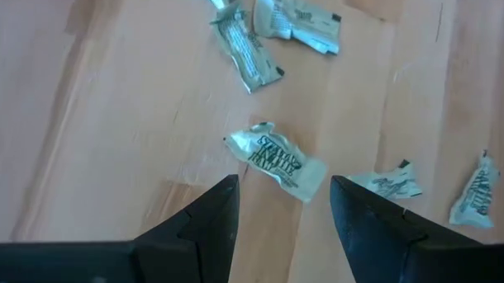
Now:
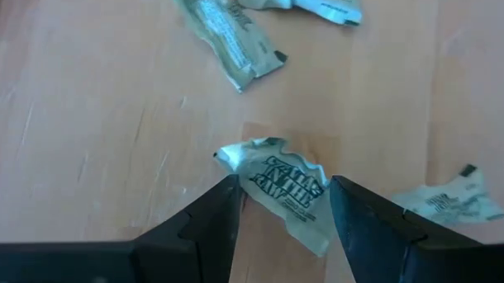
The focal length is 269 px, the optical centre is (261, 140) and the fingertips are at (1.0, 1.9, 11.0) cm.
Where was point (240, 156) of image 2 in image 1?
[242, 138]
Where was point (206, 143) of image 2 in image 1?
[222, 127]
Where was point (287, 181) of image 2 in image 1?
[275, 158]
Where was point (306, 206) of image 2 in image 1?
[290, 175]
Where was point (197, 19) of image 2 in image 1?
[225, 40]
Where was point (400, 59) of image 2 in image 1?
[363, 81]
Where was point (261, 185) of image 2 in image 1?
[257, 162]
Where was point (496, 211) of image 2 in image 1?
[418, 191]
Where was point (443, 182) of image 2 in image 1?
[386, 171]
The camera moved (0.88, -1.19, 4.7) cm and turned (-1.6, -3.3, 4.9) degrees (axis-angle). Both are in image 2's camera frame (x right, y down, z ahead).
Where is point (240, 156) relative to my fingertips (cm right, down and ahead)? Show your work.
In image 1: (242, 138)
Lens distortion: small
Without the rotation = (242, 138) rotated by (1.6, 3.3, -4.9) degrees = (257, 131)
Shift in y = 131 - 156 = -25 px
Pixels from centre = 131 - 140 = -9 px
Depth = (focal length × move down - pixels from centre × move ahead) / shift = (269 × (-1.19) - (-9) × 4.7) / (-25) = (-320.11 - (-42.3)) / (-25) = -277.81 / (-25) = 11.1 cm
Right of the camera = (x - centre x) × depth / focal length = (240 - 261) × 11.1 / 269 = -0.9 cm
Down from the camera = (y - centre y) × depth / focal length = (156 - 140) × 11.1 / 269 = 0.7 cm
From the fingertips = (right, down, depth) - fingertips = (-0.9, 0.7, 11.1) - (1.0, 1.9, 11.0) = (-1.9, -1.2, 0.1) cm
Between the fingers? maybe
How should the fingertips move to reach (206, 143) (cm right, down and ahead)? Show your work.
In image 1: (222, 127)
Lens distortion: small
Without the rotation = (222, 127) rotated by (1.6, 3.3, -4.9) degrees = (236, 122)
Shift in x = 236 - 206 = 30 px
Pixels from centre = 236 - 261 = -25 px
Depth = (focal length × move right - pixels from centre × move ahead) / shift = (269 × 0.88 - (-25) × 4.7) / 30 = (236.72 - (-117.5)) / 30 = 354.22 / 30 = 11.8 cm
Right of the camera = (x - centre x) × depth / focal length = (206 - 261) × 11.8 / 269 = -2.4 cm
Down from the camera = (y - centre y) × depth / focal length = (143 - 140) × 11.8 / 269 = 0.1 cm
From the fingertips = (right, down, depth) - fingertips = (-2.4, 0.1, 11.8) - (1.0, 1.9, 11.0) = (-3.4, -1.8, 0.8) cm
Between the fingers? maybe
